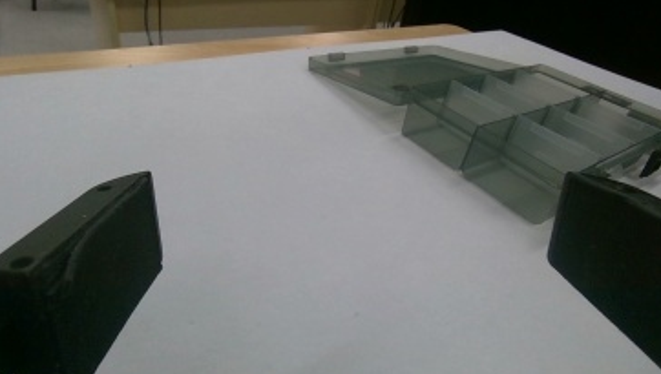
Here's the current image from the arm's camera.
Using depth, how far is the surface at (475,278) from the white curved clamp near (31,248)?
The camera can't see the white curved clamp from here.

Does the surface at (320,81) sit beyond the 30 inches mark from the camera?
No

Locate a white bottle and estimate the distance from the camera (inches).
I can't find the white bottle in this picture.

